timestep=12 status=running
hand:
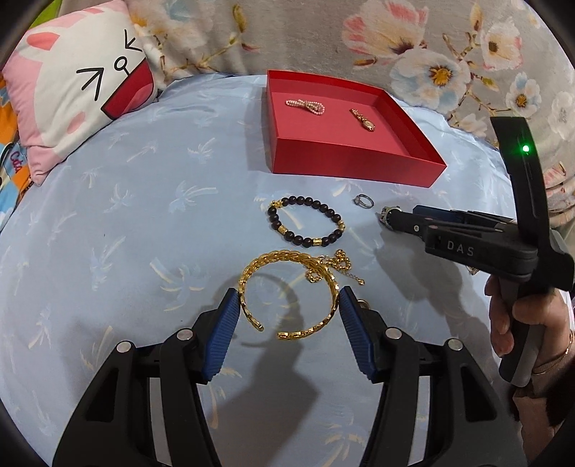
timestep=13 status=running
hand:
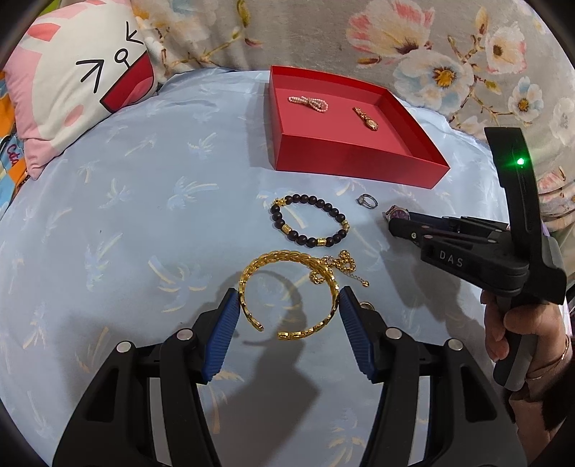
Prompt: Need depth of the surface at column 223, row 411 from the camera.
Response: 9.8 cm

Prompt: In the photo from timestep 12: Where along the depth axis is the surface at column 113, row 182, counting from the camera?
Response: 19.7 cm

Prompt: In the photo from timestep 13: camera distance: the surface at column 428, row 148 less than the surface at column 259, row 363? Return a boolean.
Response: False

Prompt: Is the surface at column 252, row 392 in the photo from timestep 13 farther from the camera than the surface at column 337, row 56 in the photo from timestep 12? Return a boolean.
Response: False

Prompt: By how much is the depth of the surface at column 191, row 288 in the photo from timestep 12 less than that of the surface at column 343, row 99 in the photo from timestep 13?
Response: 22.3 cm

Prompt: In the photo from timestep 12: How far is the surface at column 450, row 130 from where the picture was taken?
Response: 44.8 cm

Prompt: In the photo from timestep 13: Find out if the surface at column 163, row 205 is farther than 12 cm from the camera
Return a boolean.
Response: True

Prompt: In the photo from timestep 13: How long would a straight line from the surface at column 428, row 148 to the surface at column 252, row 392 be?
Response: 37.8 cm

